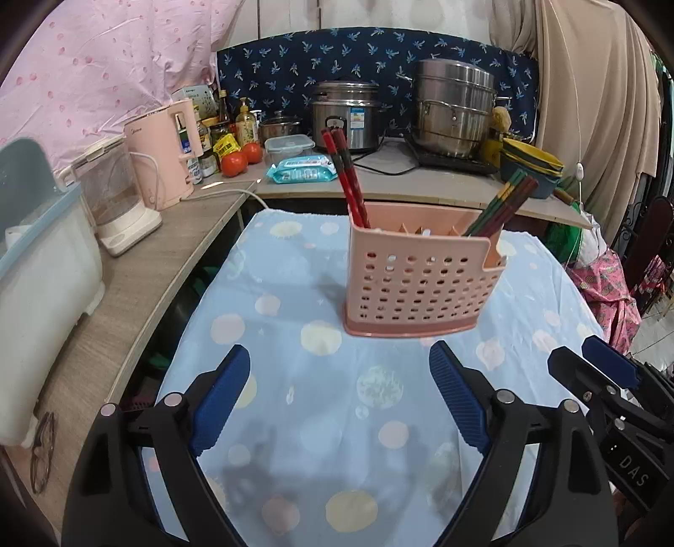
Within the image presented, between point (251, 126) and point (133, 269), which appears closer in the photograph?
point (133, 269)

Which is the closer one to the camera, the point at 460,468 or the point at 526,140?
the point at 460,468

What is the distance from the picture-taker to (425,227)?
0.926ft

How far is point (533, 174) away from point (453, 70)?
0.387 metres

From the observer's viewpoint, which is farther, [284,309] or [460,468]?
[284,309]

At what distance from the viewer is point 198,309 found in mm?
336

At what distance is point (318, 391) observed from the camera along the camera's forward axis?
0.833 feet

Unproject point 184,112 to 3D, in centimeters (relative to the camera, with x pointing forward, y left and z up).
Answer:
(42.3, 34.3, 35.9)

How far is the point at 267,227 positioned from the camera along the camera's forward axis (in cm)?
49.5

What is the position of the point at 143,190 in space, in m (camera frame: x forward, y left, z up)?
(0.457, 0.453, 0.192)

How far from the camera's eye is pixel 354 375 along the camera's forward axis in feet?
0.883

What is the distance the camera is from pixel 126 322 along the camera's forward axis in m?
0.258

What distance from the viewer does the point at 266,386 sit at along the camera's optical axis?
10.01 inches

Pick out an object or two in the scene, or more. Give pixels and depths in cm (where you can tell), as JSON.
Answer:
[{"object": "wipes pack", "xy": [301, 167], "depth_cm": 61.9}, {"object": "light blue dotted cloth", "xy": [295, 421], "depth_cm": 22.8}, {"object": "rice cooker", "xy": [346, 115], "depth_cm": 71.9}, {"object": "pink perforated utensil basket", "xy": [421, 286], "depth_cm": 25.7}, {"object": "pink kettle", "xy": [167, 152], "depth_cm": 45.0}, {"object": "glass-bodied kettle", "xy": [118, 203]}]

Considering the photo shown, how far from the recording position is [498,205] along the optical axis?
21.4 cm

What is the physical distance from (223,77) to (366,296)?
1217 mm

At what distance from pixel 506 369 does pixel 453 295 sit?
126 mm

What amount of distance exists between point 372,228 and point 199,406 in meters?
0.247
